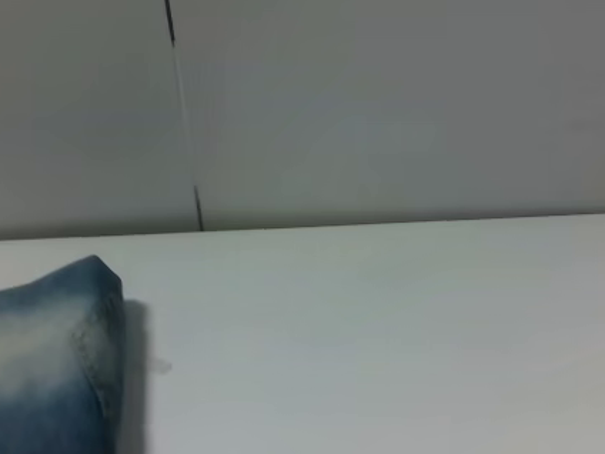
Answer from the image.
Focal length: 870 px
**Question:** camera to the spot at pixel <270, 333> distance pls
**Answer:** ~66.9 cm.

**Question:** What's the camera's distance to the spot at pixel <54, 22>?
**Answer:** ~67.3 cm.

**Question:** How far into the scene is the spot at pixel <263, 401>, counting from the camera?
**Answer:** ~61.5 cm.

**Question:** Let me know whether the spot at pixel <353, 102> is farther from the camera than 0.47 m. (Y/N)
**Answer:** Y.

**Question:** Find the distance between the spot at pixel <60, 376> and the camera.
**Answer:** ~57.7 cm.

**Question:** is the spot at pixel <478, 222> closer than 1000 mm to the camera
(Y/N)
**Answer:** Y.

